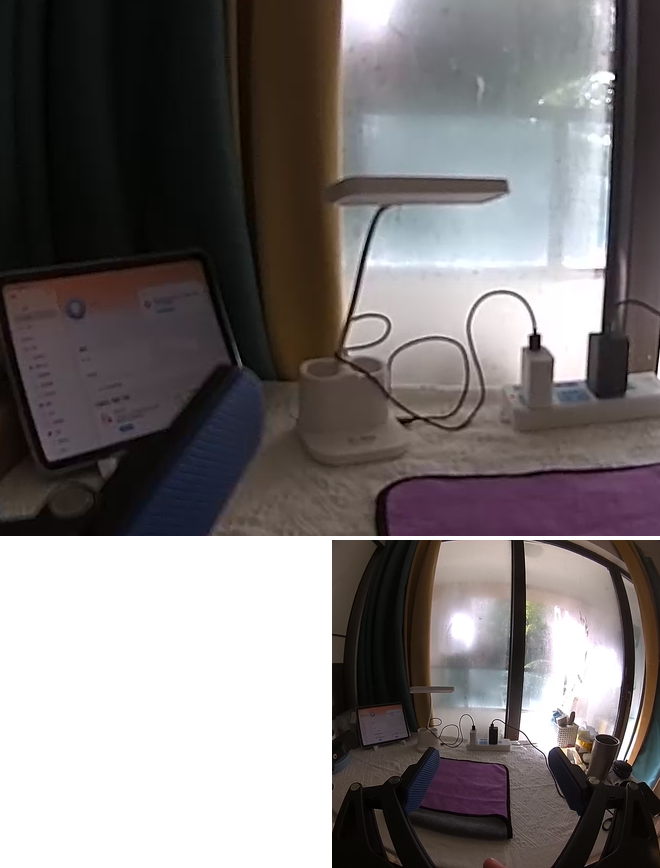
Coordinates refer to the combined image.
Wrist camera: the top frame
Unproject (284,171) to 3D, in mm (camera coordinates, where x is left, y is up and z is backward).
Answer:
(49, 99, -642)

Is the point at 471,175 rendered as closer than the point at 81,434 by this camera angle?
No

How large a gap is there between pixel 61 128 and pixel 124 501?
664 mm

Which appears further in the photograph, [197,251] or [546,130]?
[546,130]

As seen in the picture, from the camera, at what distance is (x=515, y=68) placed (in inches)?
29.70

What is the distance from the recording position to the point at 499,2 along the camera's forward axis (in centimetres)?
73.6

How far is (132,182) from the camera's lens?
2.236ft

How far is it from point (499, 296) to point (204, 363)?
419 millimetres

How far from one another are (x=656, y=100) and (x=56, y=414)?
2.582 ft

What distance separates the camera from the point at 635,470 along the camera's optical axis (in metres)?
0.495

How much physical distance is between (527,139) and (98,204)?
551 millimetres

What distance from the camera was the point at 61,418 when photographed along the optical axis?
1.687 ft

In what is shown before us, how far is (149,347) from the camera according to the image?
1.954 ft

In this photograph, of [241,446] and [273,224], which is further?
[273,224]

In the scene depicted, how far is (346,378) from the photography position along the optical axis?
60.1 centimetres

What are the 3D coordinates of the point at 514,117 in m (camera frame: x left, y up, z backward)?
(-0.240, 0.200, -0.769)

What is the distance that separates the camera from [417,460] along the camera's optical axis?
571 mm
